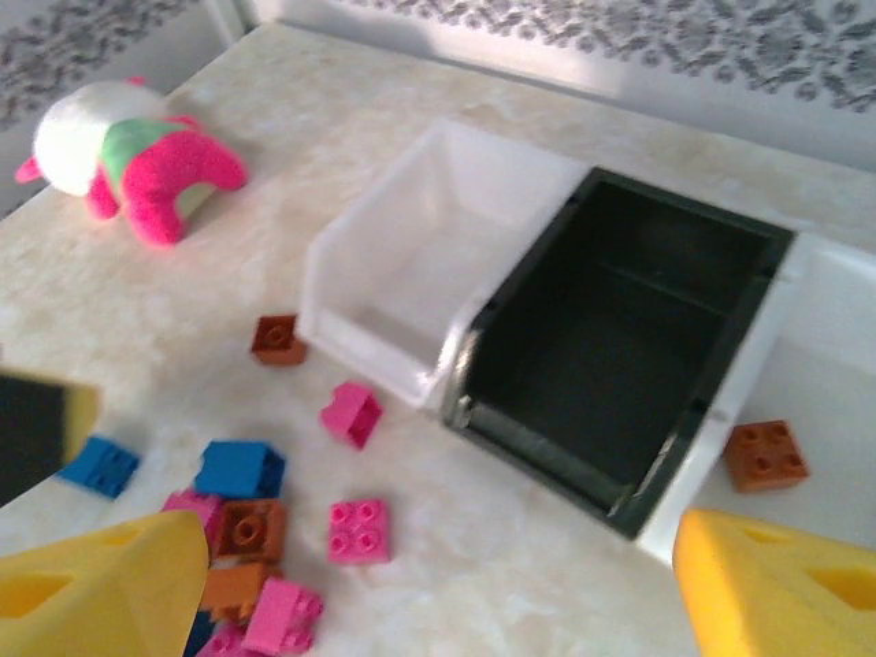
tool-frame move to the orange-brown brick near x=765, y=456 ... Right by 17.0 centimeters, down by 10.5 centimeters and forward by 15.2 centimeters
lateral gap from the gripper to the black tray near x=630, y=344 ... Right by 12.6 centimeters
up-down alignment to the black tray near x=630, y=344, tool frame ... Down by 8.6 centimeters
